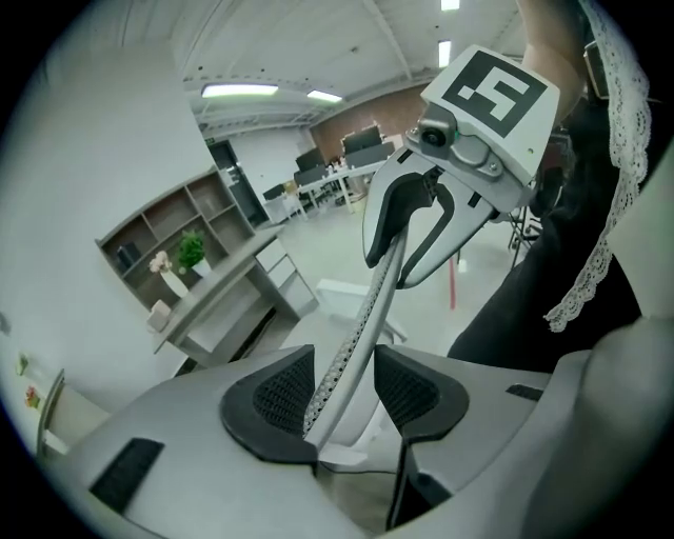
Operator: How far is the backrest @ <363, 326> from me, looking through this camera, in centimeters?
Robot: 9.6 centimeters from the camera.
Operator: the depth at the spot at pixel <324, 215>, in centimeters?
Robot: I'd estimate 343.1 centimeters.
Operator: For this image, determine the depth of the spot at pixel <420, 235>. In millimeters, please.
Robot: 1608 millimeters from the camera.
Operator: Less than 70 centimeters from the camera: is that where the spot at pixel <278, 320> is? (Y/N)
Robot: N
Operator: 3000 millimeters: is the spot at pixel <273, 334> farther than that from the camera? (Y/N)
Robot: N
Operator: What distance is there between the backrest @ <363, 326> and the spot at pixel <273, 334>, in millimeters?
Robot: About 1376 millimeters, straight-line.
